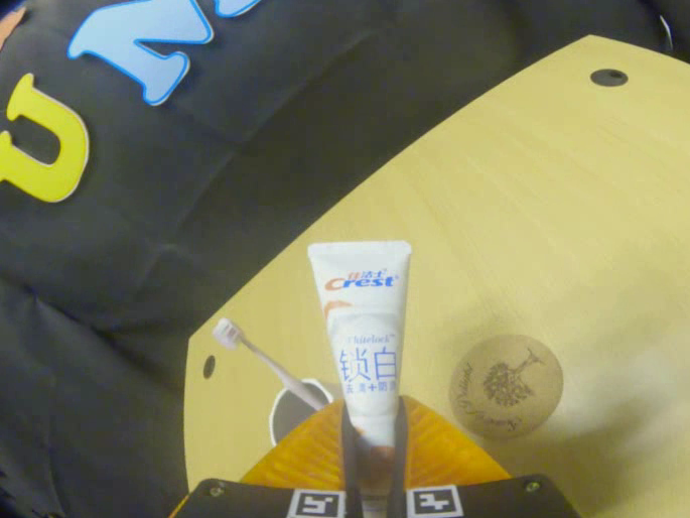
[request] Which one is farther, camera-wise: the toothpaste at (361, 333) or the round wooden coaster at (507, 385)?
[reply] the round wooden coaster
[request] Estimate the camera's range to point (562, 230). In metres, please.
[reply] 0.264 m
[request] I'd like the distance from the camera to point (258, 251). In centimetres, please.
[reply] 66.7 cm
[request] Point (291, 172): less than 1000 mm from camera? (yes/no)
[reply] yes
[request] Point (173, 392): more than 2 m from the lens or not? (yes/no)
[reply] no
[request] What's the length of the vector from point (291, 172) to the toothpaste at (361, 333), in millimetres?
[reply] 522 mm
